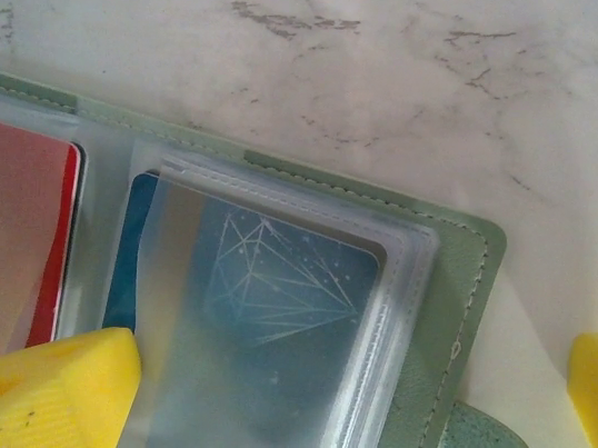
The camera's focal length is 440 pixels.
**Question:** Dragging the cover at (457, 282) to the left in the image: toward the centre or away from the centre?
**Answer:** toward the centre

**Question:** Splitting the image down the middle and listing items per half, on which half's list, left or right, does the cover at (457, 282) appear?
**Answer:** right

